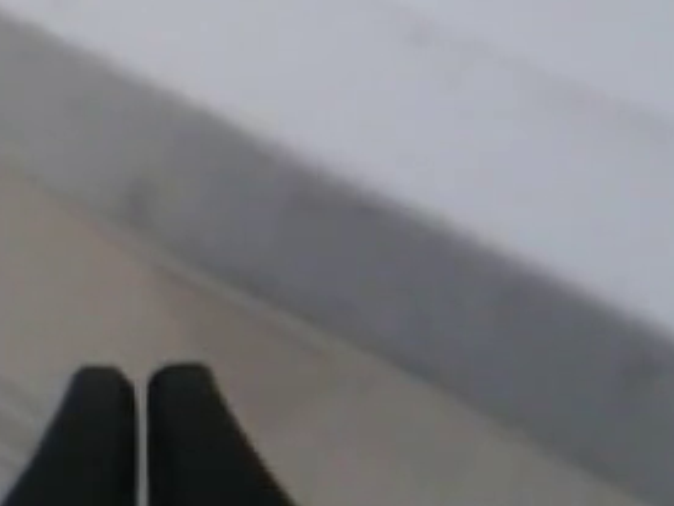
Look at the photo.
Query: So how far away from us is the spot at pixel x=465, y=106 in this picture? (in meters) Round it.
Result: 0.09 metres
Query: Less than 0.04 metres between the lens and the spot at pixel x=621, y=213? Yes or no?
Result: No
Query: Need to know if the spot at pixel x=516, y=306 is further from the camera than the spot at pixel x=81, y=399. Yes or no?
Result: No
